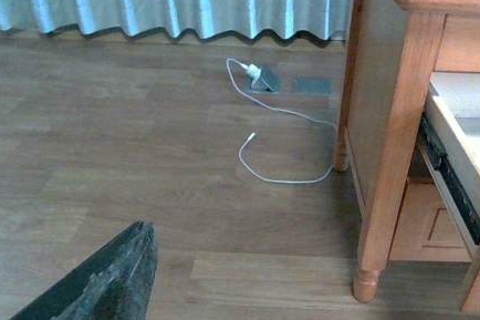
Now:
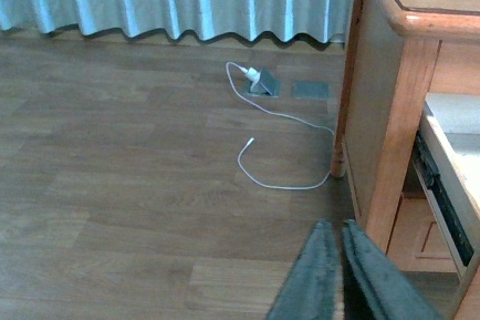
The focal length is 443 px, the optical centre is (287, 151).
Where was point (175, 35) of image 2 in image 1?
[175, 34]
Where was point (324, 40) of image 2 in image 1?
[325, 37]
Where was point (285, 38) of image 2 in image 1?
[286, 35]
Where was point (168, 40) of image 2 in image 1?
[168, 39]
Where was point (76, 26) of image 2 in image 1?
[76, 25]
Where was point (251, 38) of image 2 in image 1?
[252, 36]
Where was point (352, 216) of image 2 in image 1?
[356, 207]
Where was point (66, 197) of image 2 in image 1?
[65, 193]
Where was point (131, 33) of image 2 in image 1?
[130, 32]
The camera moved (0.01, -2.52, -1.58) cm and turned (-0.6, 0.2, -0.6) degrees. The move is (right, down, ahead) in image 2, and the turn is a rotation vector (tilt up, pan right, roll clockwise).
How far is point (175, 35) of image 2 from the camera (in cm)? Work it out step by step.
Same point in image 1: (175, 34)
Lens distortion: small
Without the rotation = (175, 34) rotated by (0.6, -0.2, 0.6) degrees = (174, 28)
Shift in y = 28 − 35 = -7 px, too small to triangulate
Depth ≈ 163.9 cm
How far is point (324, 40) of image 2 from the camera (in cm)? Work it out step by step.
Same point in image 1: (325, 37)
Lens distortion: small
Without the rotation = (325, 37) rotated by (0.6, -0.2, 0.6) degrees = (325, 32)
Shift in y = 32 − 40 = -8 px, too small to triangulate
Depth ≈ 165.7 cm
